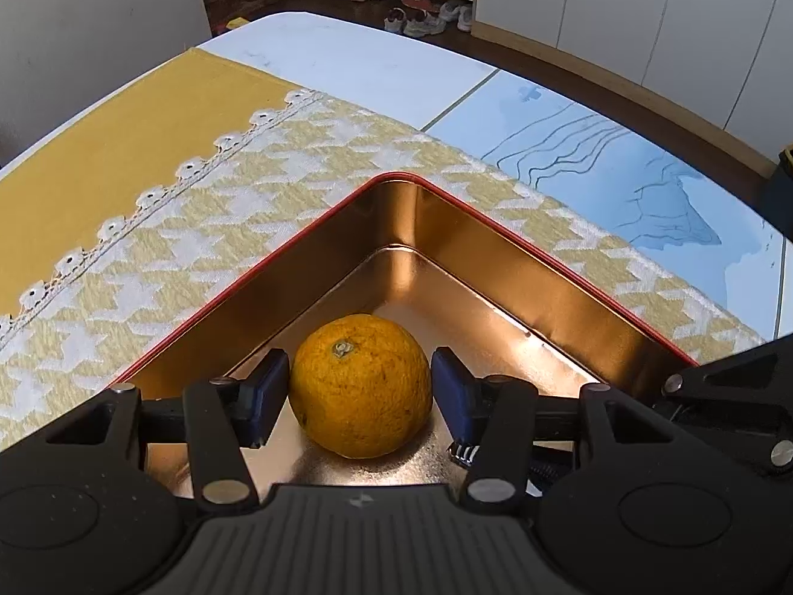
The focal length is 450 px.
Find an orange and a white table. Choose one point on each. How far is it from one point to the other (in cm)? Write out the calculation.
Orange: at (362, 386), depth ≈ 13.9 cm
White table: at (365, 58), depth ≈ 38.5 cm
Gap across the image ≈ 21.7 cm
Depth gap = 38.5 - 13.9 = 24.6 cm
Distance = √(gap across the image² + depth gap²) = √(21.7² + 24.6²) = 32.8 cm
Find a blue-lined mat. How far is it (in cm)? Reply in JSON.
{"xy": [635, 185], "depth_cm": 27.6}
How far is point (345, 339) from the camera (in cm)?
14.9
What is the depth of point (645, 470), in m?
0.06
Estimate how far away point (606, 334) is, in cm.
16.3
